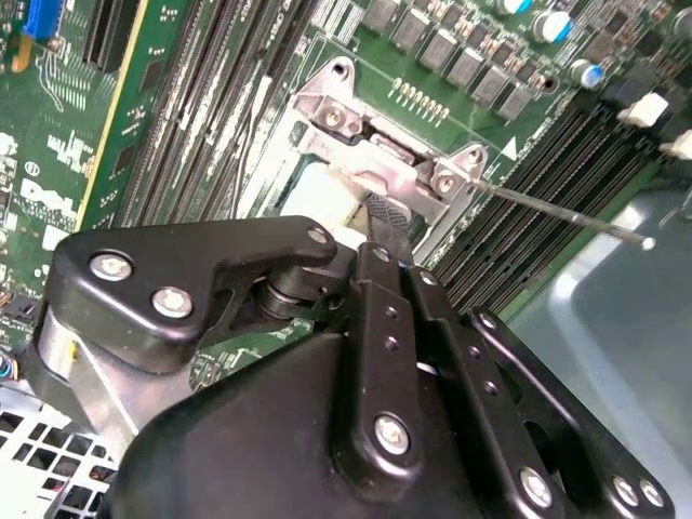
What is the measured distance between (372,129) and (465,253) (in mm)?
62

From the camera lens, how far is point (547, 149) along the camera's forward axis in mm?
151

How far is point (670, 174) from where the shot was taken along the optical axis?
15.3 cm

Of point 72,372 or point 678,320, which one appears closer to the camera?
point 72,372

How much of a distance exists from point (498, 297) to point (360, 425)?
14.0 centimetres

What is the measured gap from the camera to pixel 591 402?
14.3cm

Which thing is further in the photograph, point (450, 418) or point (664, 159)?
point (664, 159)

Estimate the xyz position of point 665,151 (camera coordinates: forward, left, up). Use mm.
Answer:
(139, -106, 35)

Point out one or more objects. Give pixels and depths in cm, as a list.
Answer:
- thin socket lever (562, 215): 11.1 cm
- cpu (317, 196): 15.3 cm

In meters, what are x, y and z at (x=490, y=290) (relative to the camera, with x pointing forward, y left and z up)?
(0.183, -0.062, -0.014)

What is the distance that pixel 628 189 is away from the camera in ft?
0.521

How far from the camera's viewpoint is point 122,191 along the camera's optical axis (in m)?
0.155

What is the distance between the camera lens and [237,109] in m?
0.144

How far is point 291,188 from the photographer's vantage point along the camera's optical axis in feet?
0.517

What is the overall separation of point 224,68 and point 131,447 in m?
0.120

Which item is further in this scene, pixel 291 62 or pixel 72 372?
pixel 291 62

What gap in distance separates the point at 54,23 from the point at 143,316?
0.122 metres

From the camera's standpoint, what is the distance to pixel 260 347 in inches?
8.08
